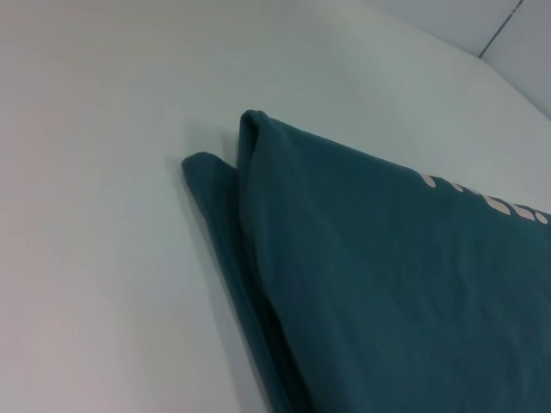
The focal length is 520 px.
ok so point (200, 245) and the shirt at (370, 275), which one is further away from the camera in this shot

the shirt at (370, 275)

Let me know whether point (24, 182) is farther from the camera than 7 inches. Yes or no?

yes

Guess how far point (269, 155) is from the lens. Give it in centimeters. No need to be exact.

~36 centimeters

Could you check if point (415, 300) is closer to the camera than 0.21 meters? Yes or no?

no

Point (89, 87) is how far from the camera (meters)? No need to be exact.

~0.32 meters

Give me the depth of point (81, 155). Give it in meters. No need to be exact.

~0.27 meters

